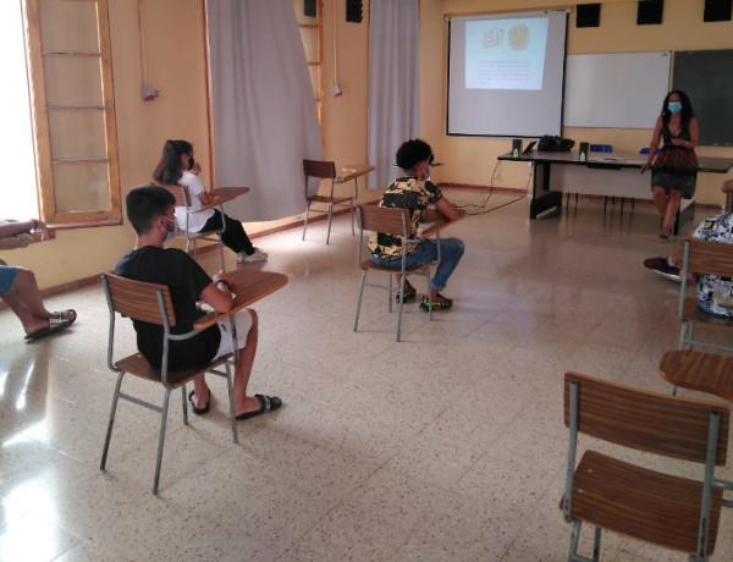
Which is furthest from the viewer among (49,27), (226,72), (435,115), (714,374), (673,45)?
(435,115)

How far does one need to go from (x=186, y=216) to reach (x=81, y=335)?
3.95ft

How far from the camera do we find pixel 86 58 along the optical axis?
16.5ft

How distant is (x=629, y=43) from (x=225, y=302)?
23.9ft

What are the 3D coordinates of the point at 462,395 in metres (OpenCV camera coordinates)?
(0.46, 0.55, 3.46)

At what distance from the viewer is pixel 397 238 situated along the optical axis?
4273 mm

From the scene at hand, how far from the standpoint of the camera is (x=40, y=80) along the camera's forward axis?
15.8 ft

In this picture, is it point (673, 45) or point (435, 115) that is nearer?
point (673, 45)

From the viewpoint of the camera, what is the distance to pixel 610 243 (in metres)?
6.53

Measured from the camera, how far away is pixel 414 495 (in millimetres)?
2637

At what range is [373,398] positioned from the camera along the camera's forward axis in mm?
3434

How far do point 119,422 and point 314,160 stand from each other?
4.04 m

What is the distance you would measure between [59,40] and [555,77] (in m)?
6.03

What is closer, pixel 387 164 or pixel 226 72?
pixel 226 72

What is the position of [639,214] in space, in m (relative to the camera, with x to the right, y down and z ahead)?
(3.02, -0.74, 7.94)

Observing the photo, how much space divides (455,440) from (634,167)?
4957 millimetres

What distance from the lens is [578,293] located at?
5.06 metres

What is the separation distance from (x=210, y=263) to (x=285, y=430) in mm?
3219

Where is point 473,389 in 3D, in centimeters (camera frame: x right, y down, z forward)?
(53, 53, 353)

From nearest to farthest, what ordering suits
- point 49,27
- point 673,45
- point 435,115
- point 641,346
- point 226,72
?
point 641,346 < point 49,27 < point 226,72 < point 673,45 < point 435,115

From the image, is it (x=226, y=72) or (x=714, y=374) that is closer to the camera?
(x=714, y=374)

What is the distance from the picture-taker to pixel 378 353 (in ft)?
13.1

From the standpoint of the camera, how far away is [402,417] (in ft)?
10.6
